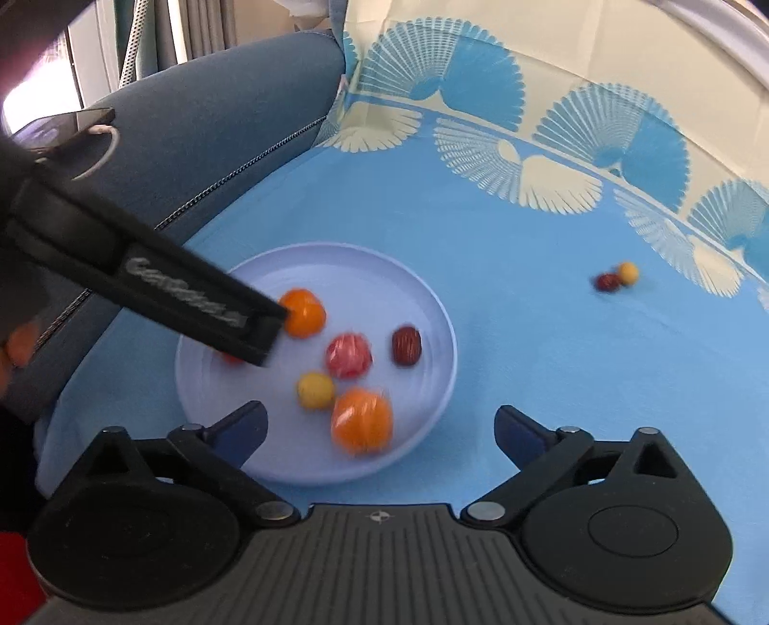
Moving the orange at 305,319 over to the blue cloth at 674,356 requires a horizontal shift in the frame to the right.
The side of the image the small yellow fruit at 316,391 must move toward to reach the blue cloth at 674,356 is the right.
